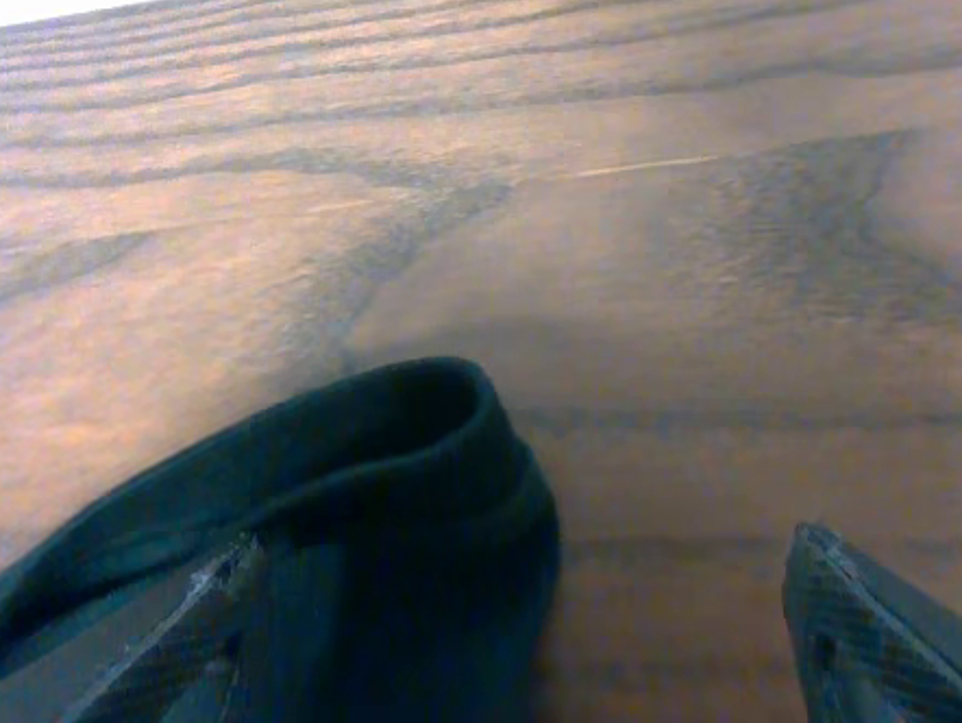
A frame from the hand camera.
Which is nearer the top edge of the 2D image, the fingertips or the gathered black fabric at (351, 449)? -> the gathered black fabric at (351, 449)
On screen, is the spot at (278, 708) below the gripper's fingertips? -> yes
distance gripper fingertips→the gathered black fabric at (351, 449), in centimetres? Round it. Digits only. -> 4
